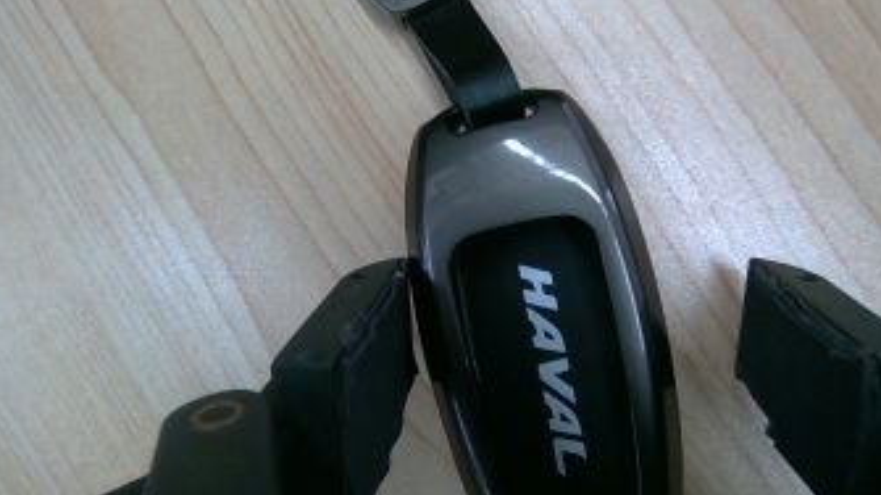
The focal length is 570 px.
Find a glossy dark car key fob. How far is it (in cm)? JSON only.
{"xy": [529, 272], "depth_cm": 9.6}
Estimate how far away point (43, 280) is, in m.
0.119
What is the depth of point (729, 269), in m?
0.110
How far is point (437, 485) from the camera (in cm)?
11.2
